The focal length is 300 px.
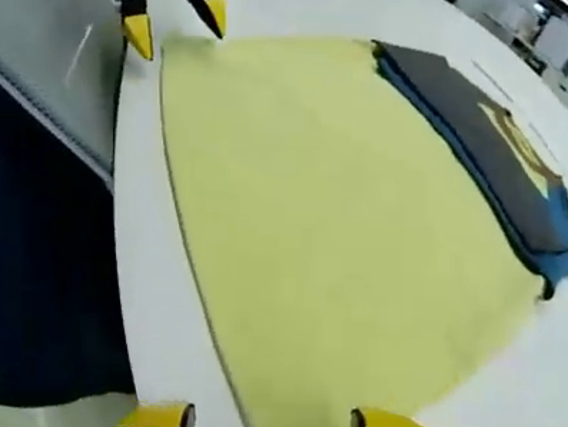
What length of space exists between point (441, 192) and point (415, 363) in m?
0.127

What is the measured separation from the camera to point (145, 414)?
0.076 metres

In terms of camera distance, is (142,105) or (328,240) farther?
(142,105)

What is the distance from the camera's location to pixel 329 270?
0.507 ft

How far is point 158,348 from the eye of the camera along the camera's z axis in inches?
4.64

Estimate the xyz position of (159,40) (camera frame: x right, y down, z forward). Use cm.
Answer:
(-12.5, -19.0, 26.6)

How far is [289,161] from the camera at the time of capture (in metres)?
0.191

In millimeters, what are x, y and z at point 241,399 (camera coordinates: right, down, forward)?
(-18, 79, 113)

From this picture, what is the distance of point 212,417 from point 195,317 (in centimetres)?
4.7

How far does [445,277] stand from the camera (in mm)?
166

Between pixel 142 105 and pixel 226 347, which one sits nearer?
pixel 226 347

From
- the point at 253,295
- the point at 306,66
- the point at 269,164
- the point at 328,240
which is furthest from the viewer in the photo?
the point at 306,66

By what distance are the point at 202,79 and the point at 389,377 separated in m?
0.247

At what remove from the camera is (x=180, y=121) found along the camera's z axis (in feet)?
0.647

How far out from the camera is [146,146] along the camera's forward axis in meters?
0.181

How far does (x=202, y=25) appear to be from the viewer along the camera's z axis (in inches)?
11.73

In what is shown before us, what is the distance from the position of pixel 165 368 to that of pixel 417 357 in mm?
126
